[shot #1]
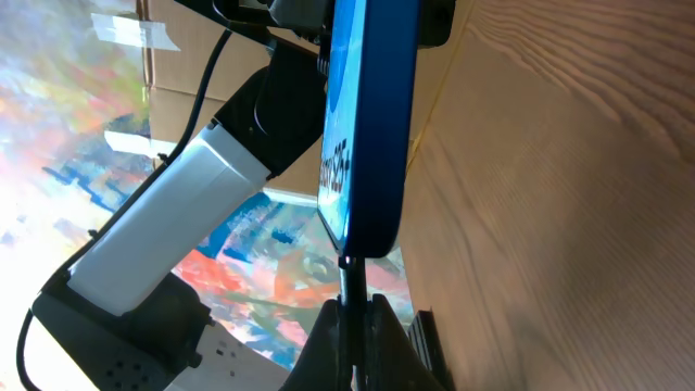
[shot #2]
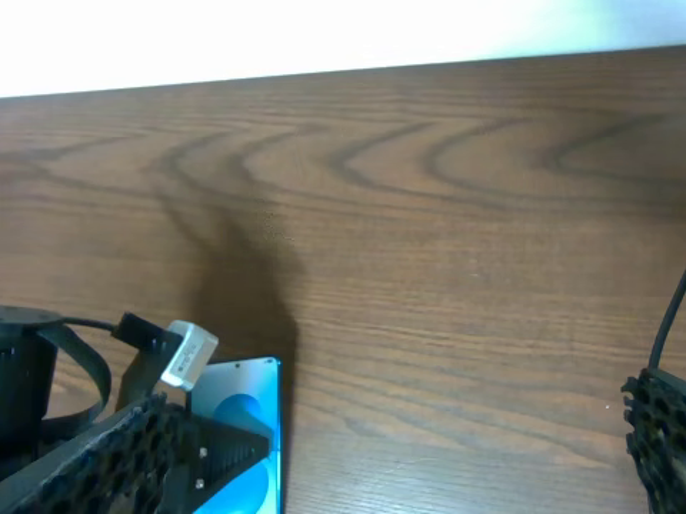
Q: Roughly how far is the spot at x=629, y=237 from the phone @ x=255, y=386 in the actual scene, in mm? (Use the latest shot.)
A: Around 326 millimeters
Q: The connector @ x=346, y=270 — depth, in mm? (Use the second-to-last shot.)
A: Around 92 millimeters
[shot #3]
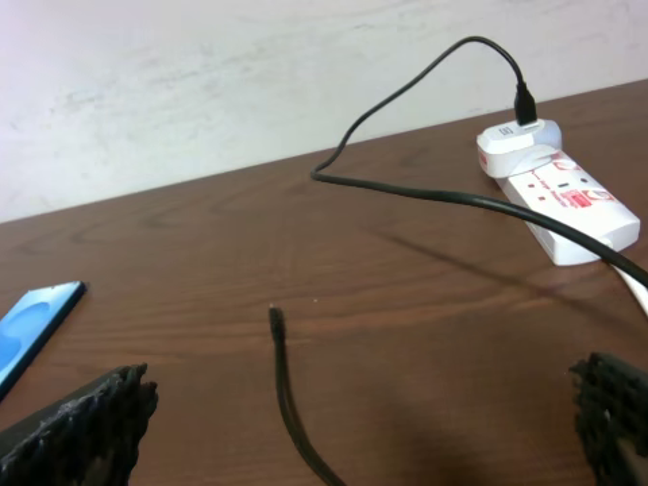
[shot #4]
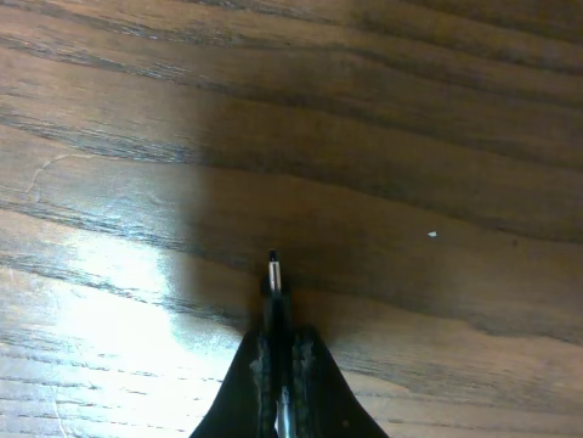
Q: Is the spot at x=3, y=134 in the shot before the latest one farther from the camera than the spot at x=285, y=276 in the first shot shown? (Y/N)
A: N
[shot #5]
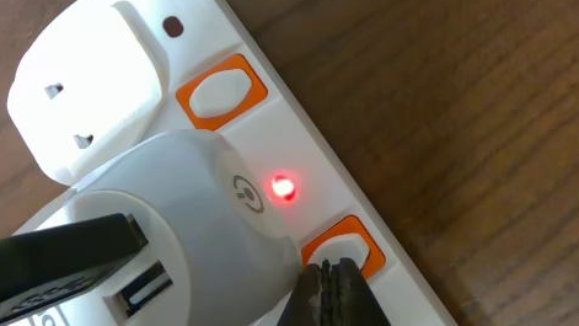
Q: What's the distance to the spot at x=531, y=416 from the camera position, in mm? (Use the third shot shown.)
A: Around 231 millimeters
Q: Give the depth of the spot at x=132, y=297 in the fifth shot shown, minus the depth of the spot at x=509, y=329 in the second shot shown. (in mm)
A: -295 millimeters
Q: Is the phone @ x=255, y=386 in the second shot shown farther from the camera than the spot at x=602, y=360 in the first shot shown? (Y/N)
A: Y
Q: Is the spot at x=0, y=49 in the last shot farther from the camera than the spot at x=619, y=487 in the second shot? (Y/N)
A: N
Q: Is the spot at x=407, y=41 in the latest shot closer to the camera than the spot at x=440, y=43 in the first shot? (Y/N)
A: Y
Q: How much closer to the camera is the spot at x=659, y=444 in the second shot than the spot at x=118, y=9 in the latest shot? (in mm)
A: 36 millimeters
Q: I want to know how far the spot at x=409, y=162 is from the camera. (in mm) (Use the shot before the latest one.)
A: Around 88 millimeters
